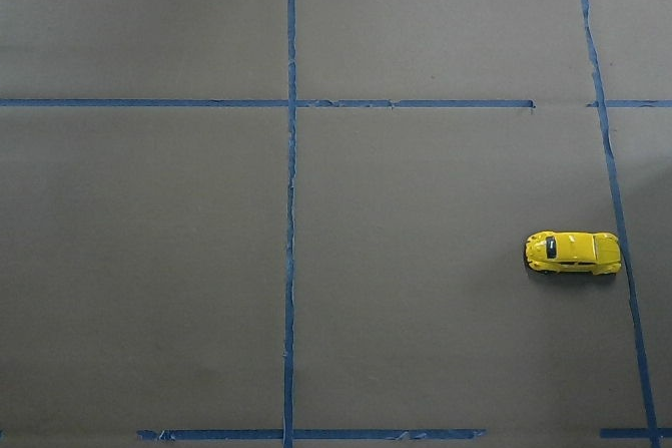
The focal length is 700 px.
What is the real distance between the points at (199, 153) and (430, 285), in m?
0.32
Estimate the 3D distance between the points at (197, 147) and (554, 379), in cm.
49.8
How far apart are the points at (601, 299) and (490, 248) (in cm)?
13.9
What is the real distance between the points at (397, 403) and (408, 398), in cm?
1.3
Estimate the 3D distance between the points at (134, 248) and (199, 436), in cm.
22.7
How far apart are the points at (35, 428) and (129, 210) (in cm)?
26.2
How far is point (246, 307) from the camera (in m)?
0.81
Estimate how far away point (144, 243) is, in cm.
83.0
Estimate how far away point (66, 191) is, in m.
0.85
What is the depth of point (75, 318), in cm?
79.7
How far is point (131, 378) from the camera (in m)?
0.78
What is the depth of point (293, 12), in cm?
94.4
